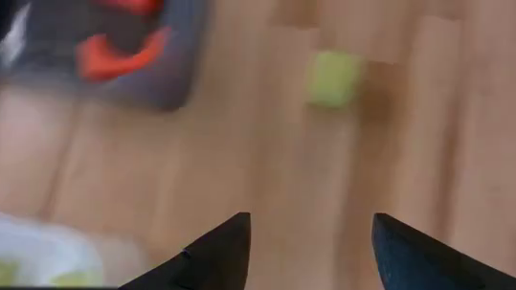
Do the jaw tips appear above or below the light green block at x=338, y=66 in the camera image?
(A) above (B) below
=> B
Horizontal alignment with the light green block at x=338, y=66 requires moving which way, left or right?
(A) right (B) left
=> A
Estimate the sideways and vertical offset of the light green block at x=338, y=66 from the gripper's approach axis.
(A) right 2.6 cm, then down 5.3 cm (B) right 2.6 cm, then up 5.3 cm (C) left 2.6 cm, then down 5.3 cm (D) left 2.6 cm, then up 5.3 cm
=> B
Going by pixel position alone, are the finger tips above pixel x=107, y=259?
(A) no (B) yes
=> B
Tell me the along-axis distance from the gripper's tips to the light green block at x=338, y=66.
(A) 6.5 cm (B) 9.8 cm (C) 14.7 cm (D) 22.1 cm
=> C
